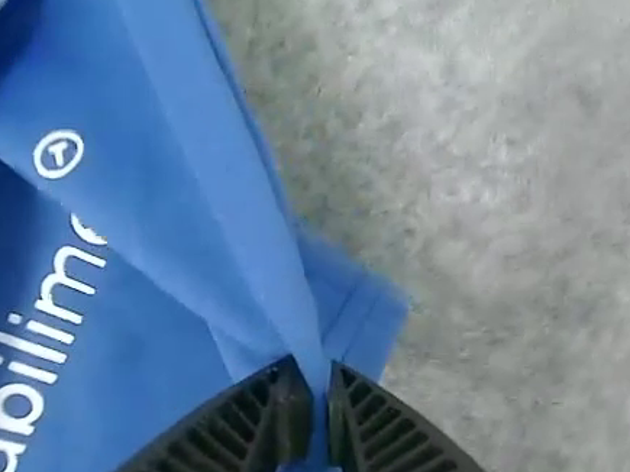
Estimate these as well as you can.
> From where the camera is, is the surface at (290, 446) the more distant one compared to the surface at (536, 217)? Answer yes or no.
No
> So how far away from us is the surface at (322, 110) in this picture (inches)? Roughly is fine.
8 inches
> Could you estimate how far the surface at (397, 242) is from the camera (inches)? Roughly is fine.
8 inches
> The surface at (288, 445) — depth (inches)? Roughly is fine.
5 inches
